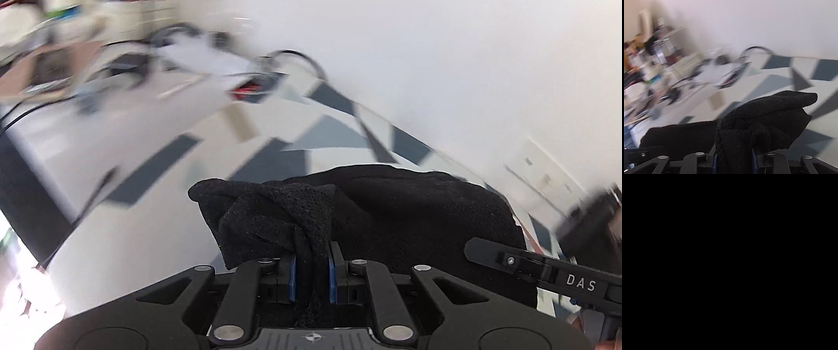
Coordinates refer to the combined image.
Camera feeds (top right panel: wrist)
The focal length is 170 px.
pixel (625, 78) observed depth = 109.0 centimeters
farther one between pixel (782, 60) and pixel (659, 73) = Pixel (659, 73)
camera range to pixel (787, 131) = 13.3 centimeters
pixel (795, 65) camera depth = 47.8 centimeters
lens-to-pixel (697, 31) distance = 77.9 centimeters
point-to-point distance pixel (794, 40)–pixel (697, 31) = 47.8 centimeters
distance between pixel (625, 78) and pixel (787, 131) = 127.9 centimeters
